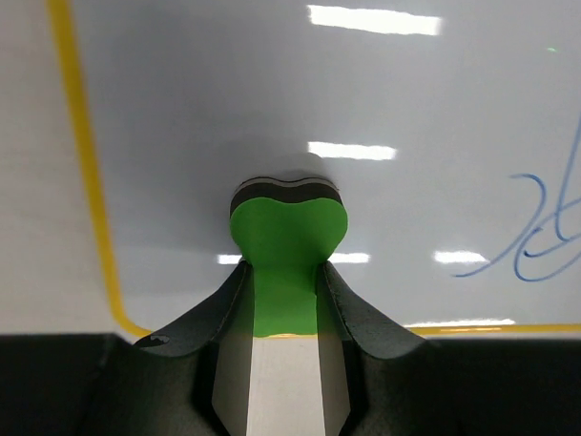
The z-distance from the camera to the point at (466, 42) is 118 mm.
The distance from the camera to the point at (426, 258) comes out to 171 mm.
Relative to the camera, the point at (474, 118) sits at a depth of 134 mm.
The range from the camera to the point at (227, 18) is 108 mm.
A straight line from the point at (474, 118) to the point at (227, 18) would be 91 mm long.
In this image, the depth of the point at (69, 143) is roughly 123 mm.
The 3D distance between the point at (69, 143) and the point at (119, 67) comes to 32 mm.
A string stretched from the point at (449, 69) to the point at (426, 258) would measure 84 mm.
